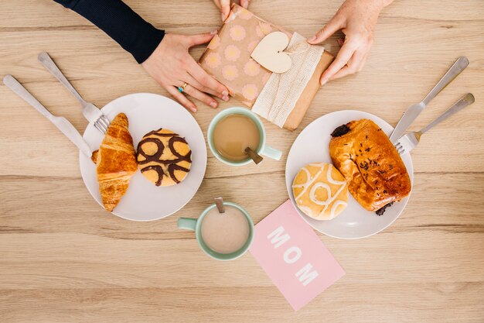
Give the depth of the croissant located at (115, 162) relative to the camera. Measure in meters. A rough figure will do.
0.65 m
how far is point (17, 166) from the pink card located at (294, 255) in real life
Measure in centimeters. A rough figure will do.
47 cm
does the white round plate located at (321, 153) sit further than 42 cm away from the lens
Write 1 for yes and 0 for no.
1
